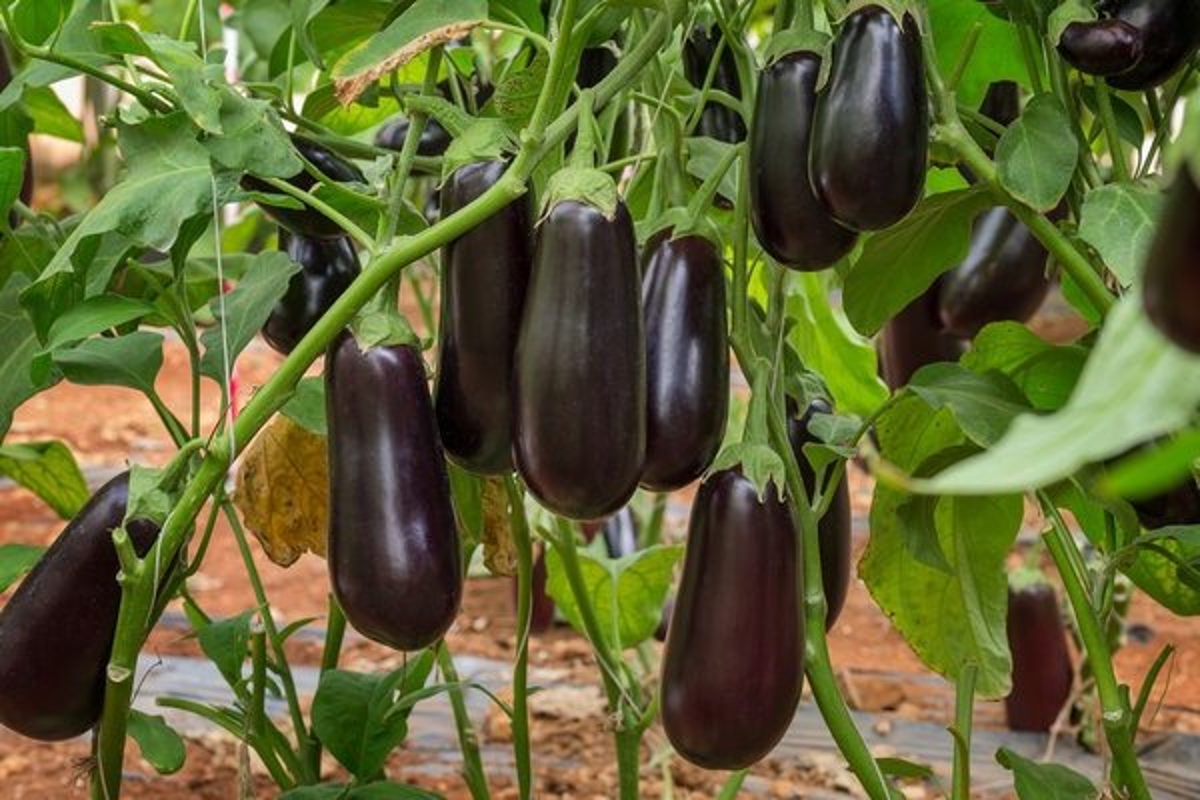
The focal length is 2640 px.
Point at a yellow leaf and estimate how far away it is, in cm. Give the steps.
Pixel: (285, 491)
Edges: (281, 415), (289, 565)
Span in pixels = √((289 − 281)² + (565 − 415)²) = 150 px
Real span ≈ 10.3 cm
Distance from the camera = focal length × real span ÷ span in pixels = 2640 × 10.3 ÷ 150 = 181.3 cm
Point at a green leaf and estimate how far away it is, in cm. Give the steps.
Pixel: (943, 557)
Edges: (903, 401), (979, 693)
Span in pixels = √((979 − 903)² + (693 − 401)²) = 302 px
Real span ≈ 21.1 cm
Distance from the camera = focal length × real span ÷ span in pixels = 2640 × 21.1 ÷ 302 = 184.5 cm
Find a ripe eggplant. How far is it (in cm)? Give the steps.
Pixel: (583, 365)
Edges: (579, 517), (587, 205)
Span in pixels = √((587 − 579)² + (517 − 205)²) = 312 px
Real span ≈ 16.8 cm
Distance from the camera = focal length × real span ÷ span in pixels = 2640 × 16.8 ÷ 312 = 142.2 cm
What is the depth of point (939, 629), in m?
1.89
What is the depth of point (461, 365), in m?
1.50
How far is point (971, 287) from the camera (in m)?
2.02
